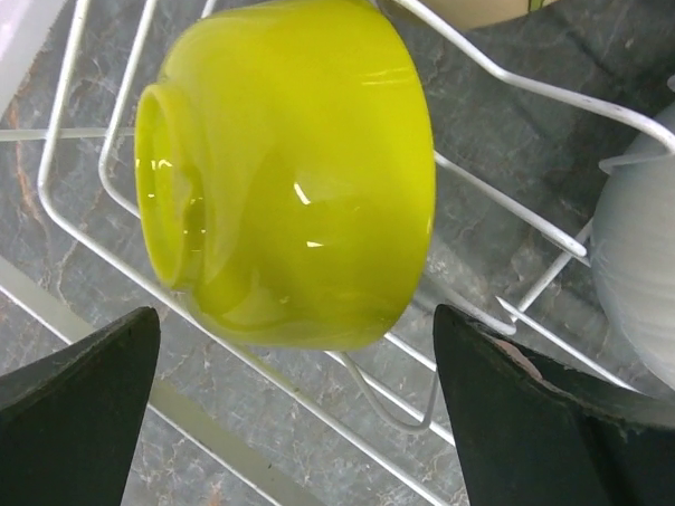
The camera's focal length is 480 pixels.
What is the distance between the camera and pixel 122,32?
Approx. 23.3 centimetres

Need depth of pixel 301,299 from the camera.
Approx. 11.2 centimetres

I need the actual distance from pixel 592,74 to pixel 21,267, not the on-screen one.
Approx. 34.0 centimetres

